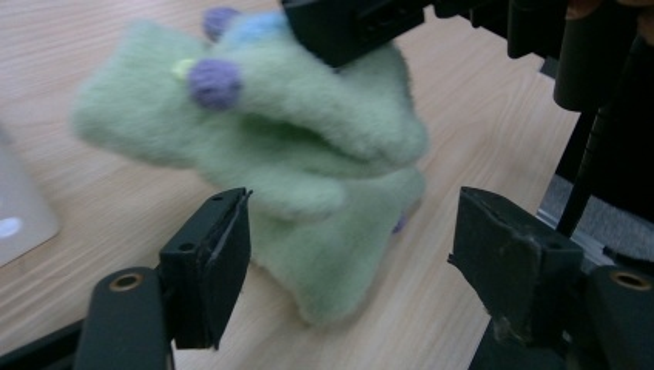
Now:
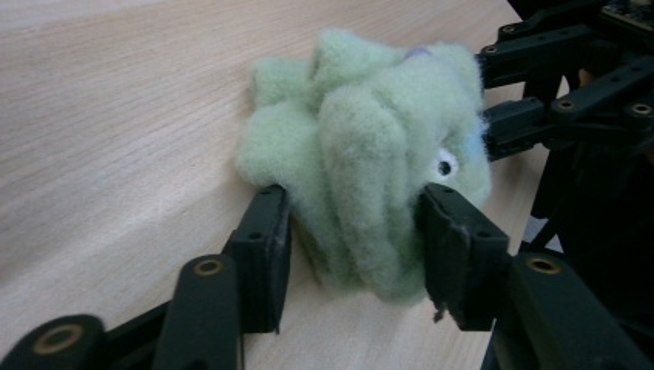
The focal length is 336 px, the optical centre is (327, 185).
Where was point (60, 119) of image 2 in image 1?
[120, 222]
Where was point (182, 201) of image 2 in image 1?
hidden
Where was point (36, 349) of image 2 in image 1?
on the gripper
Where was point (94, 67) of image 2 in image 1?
[139, 188]
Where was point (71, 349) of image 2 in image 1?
on the gripper
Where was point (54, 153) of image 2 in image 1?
[116, 242]
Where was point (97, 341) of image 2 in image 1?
on the gripper
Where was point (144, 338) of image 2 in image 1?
on the gripper
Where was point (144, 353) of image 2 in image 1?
on the gripper
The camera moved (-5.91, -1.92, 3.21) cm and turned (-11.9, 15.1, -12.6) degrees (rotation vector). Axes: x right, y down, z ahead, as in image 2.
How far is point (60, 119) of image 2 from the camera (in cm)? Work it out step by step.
Match in image 1: (120, 222)
Lens distortion: small
Without the rotation = (120, 222) rotated by (11.9, -15.1, 12.6) degrees = (-30, 83)
Parallax in x = -30 − 60 = -90 px
Pixels from centre = -30 − 327 = -357 px
Depth = (focal length × move right − pixels from centre × move ahead) ÷ parallax = (336 × (-5.91) − (-357) × 3.21) ÷ (-90) = (-1985.76 − (-1145.97)) ÷ (-90) = -839.79 ÷ (-90) = 9.3 cm
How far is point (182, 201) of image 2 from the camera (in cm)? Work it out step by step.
Match in image 1: hidden, so can't triangulate
Estimated depth ≈ 10.0 cm
